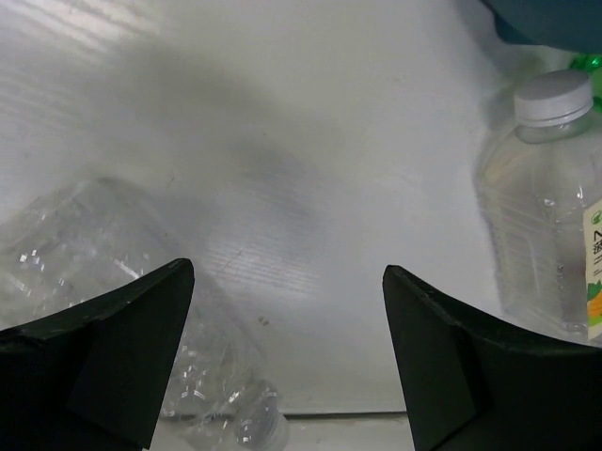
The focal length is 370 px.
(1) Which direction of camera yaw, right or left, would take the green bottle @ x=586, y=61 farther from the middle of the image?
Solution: left
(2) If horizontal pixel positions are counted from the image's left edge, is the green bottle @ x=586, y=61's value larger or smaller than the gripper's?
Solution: larger
